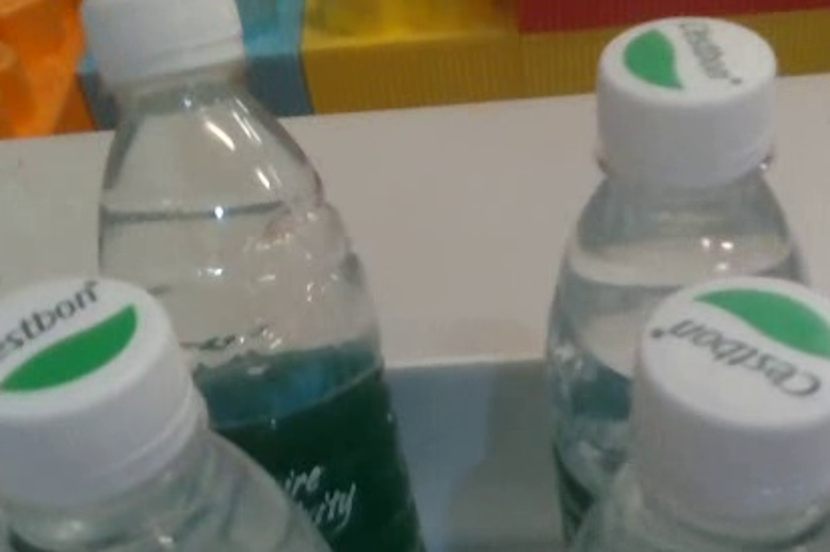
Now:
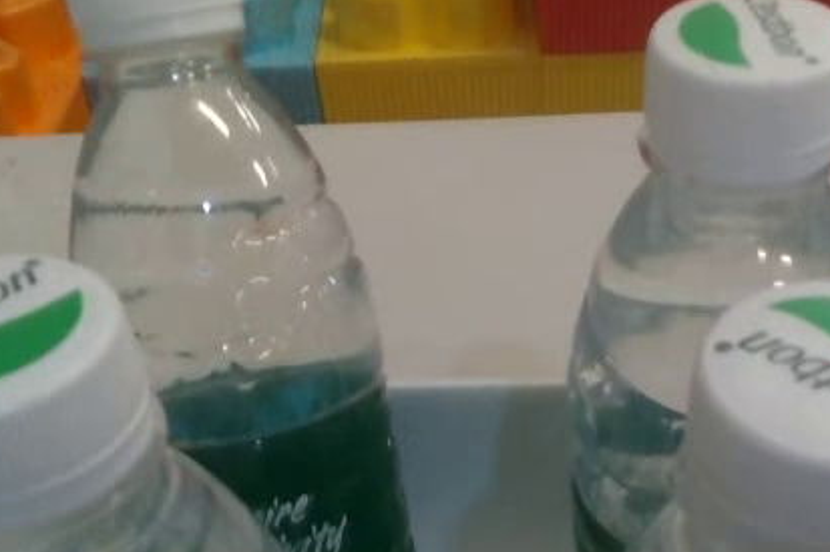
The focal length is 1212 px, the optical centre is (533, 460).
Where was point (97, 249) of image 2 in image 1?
[123, 255]
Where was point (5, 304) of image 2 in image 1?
[72, 318]
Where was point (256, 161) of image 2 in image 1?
[260, 172]
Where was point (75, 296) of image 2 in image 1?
[129, 310]
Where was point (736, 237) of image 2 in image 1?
[684, 228]
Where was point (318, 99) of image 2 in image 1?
[305, 87]
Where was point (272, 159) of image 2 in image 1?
[274, 170]
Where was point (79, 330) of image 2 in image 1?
[136, 339]
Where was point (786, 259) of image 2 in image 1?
[727, 246]
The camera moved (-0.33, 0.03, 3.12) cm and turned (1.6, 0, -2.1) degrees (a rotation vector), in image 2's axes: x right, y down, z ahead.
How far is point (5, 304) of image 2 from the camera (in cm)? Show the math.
Match in image 1: (72, 318)
Lens distortion: small
With the camera's turn undone = (72, 318) rotated by (-1.6, 0, 2.1) degrees = (78, 335)
Shift in x = 78 - 5 = 73 px
Pixels from centre = 78 - 533 = -455 px
Depth = (focal length * move right - pixels from centre * move ahead) / shift = (1212 * (-0.33) - (-455) * 3.12) / 73 = (-399.96 - (-1419.6)) / 73 = 1019.64 / 73 = 14.0 cm
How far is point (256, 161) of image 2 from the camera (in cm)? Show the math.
Match in image 1: (260, 172)
Lens distortion: small
With the camera's turn undone = (260, 172) rotated by (-1.6, 0, 2.1) degrees = (272, 198)
Shift in y = 198 - 161 = 37 px
Pixels from centre = 198 - 460 = -262 px
Depth = (focal length * move down - pixels from centre * move ahead) / shift = (1212 * 0.03 - (-262) * 3.12) / 37 = (36.36 - (-817.44)) / 37 = 853.8 / 37 = 23.1 cm
